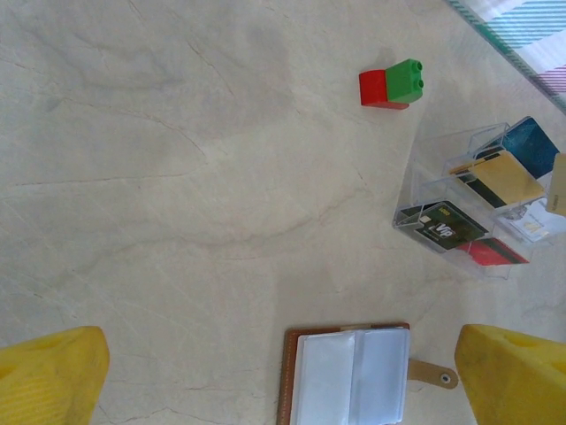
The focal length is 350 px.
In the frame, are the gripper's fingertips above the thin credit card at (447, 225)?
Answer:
No
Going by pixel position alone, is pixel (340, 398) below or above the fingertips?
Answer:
Below
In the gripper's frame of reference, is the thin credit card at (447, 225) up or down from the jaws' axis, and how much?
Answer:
Down 9.8 cm
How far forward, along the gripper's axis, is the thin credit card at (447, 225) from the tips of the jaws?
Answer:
25.4 cm
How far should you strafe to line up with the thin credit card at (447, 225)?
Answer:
Right 17.8 cm
